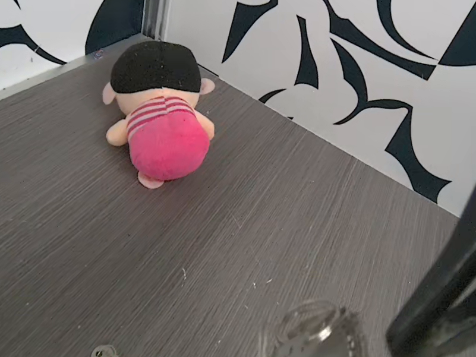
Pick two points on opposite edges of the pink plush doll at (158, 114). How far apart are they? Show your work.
True size ≈ 17.3 cm
Edges: (158, 41), (158, 187)
Apparent size = 187 − 41 = 146 px
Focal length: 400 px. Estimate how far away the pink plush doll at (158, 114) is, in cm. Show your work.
Distance = focal length × true size ÷ apparent size = 400 × 17.3 ÷ 146 = 47.4 cm
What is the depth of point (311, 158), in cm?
59.8
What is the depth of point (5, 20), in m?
0.50
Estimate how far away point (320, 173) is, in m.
0.58
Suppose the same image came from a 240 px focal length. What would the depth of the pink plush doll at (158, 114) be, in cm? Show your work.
Distance = focal length × true size ÷ apparent size = 240 × 17.3 ÷ 146 = 28.4 cm
